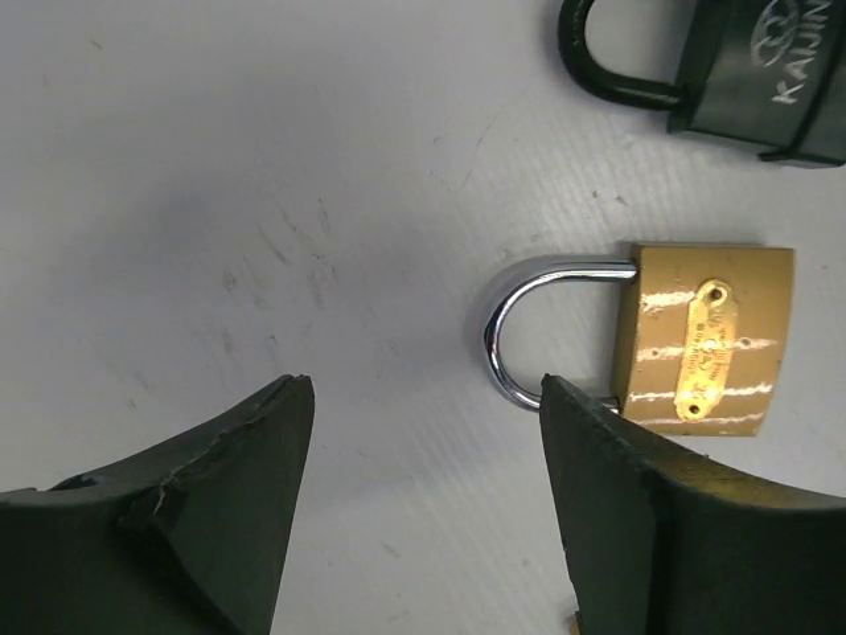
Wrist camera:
TCP lateral offset to the padlock located at (759, 85) (centimetres):
right: 9.1
the padlock located at (759, 85) ahead of fingertips along the tool axis (centimetres):
5.9
